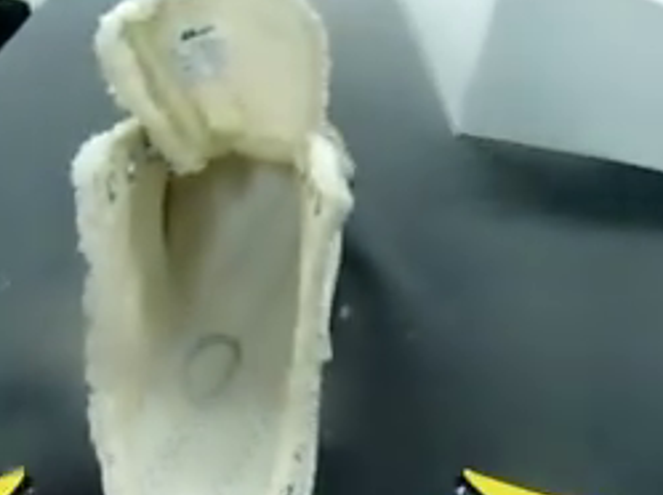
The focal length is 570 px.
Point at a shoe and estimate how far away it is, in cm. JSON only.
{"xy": [214, 200], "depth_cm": 28.2}
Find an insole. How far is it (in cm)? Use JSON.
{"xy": [214, 387], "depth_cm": 23.1}
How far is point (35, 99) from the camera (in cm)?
38.5
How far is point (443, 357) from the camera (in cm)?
25.8
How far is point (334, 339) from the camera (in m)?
0.262
